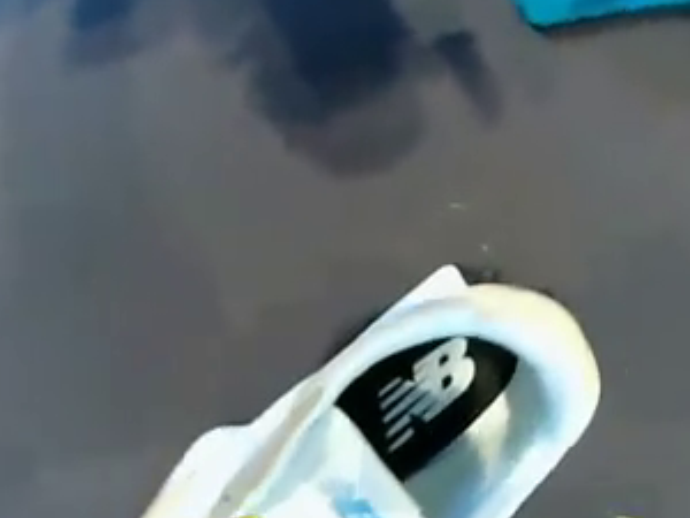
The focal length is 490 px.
- Which is nearer to us in this shot, the spot at pixel (472, 433) or the spot at pixel (661, 116)?
- The spot at pixel (472, 433)
- What's the depth to the spot at pixel (394, 413) (centimetres)?
- 20.5 cm
- What depth does the camera see the spot at pixel (249, 210) at (centimetres)?
- 26.4 cm
- What's the depth to the spot at pixel (284, 189) (centimetres)?
- 26.4 cm
